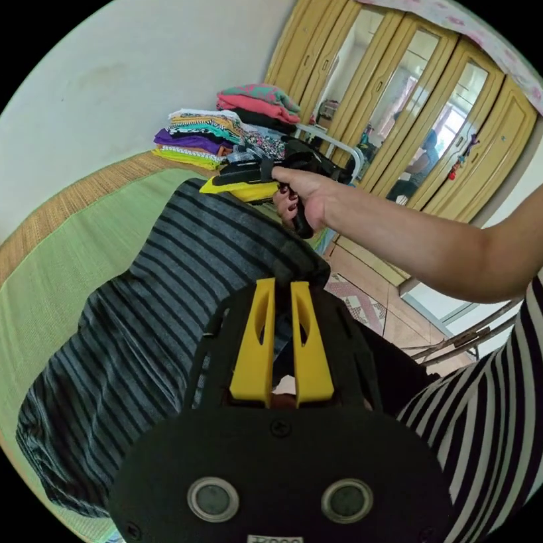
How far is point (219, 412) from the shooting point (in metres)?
0.05

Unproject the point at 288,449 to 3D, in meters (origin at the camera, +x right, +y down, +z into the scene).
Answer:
(0.004, 0.050, 0.037)

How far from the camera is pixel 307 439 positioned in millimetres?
39

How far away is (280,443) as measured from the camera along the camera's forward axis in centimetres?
3.9

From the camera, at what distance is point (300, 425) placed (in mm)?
43

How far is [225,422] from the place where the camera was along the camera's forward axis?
0.147ft

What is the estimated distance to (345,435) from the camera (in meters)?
0.04

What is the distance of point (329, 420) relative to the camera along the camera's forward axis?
4.4 centimetres

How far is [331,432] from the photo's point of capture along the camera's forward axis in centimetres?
4.0

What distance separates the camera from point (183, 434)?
0.130 ft

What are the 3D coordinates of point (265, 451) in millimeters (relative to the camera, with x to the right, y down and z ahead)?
(-3, 50, 36)

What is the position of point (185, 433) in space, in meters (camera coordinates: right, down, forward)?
(-0.028, 0.049, 0.040)
